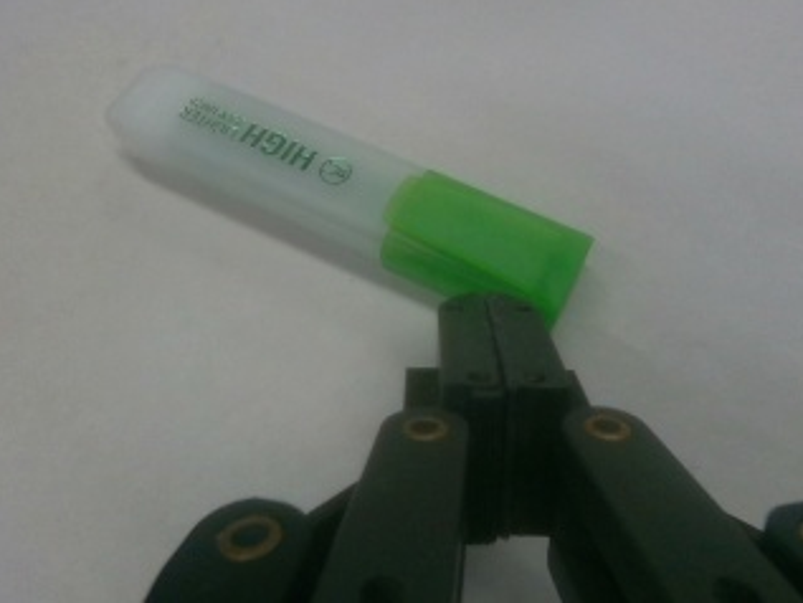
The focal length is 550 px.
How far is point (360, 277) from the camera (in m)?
0.131
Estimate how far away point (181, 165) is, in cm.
13.6
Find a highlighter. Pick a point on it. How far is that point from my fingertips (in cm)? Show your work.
Where the fingertips would meet: at (475, 330), depth ≈ 11.2 cm
Highlighter: at (454, 239), depth ≈ 11.8 cm
Forward = object depth - fingertip depth = 11.8 - 11.2 = 0.6 cm
Right of the fingertips ≈ -0.4 cm
Down from the fingertips ≈ -1.9 cm
Distance = √(forward² + right² + down²) = √(0.6² + (-0.4)² + (-1.9)²) = 2.0 cm
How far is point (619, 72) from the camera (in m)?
0.151
